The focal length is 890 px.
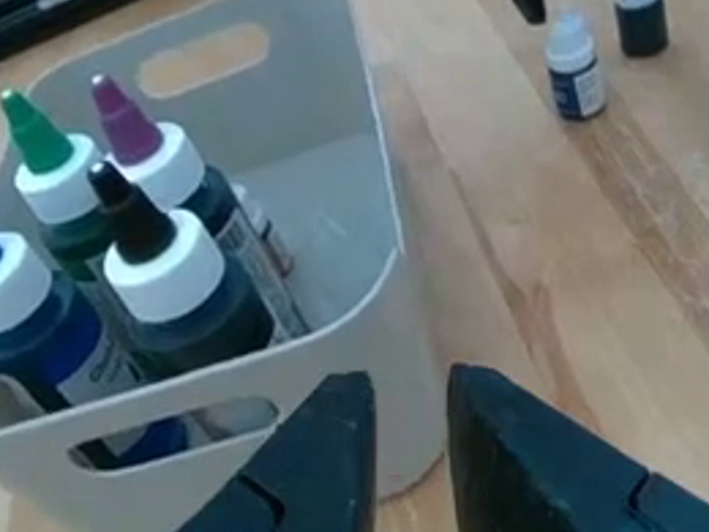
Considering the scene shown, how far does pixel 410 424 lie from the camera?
0.244 meters

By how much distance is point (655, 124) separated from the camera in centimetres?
33.5

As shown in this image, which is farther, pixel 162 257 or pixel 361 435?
pixel 162 257

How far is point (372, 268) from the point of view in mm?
328

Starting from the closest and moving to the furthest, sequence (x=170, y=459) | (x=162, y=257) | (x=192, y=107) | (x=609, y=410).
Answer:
(x=162, y=257)
(x=170, y=459)
(x=609, y=410)
(x=192, y=107)

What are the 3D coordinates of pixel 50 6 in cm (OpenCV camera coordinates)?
(-20.6, -17.5, 58.2)

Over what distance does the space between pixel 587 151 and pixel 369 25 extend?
0.550 feet

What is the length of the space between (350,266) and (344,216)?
0.028 m

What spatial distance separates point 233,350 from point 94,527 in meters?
0.074

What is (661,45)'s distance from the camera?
1.182ft

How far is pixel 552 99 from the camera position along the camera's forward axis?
1.197 feet

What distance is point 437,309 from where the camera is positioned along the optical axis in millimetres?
307

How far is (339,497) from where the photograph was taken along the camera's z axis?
7.2cm

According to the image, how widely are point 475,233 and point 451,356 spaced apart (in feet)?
0.183

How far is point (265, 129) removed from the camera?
1.240 feet

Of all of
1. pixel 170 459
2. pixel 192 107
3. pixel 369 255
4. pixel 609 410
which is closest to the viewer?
pixel 170 459

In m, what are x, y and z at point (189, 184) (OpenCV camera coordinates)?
(-0.047, -0.023, 0.249)

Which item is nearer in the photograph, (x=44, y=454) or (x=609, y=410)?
(x=44, y=454)

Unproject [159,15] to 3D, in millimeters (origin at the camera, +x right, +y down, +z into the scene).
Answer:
(-126, -162, 561)

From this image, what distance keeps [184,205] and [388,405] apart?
80 mm

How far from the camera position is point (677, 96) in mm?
340

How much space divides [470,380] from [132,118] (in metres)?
0.165

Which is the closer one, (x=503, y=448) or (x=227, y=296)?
(x=503, y=448)
